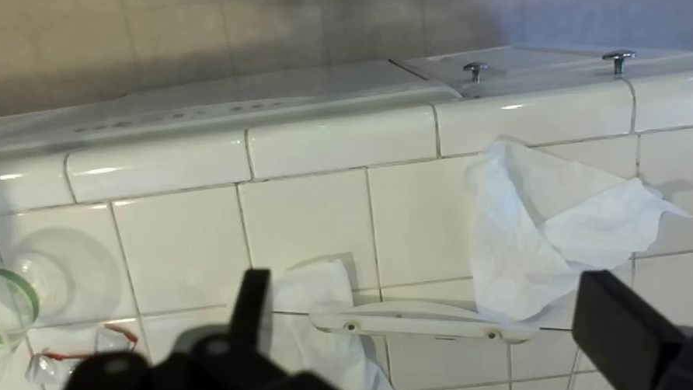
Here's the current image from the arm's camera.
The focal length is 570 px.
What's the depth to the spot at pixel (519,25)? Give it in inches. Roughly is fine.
54 inches

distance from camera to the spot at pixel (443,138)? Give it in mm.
480 millimetres

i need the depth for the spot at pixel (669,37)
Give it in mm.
1400 millimetres

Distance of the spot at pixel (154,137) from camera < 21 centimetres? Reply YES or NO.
NO

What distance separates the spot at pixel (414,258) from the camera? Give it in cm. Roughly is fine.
51 centimetres

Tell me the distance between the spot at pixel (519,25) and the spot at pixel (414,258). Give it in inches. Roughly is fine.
41 inches

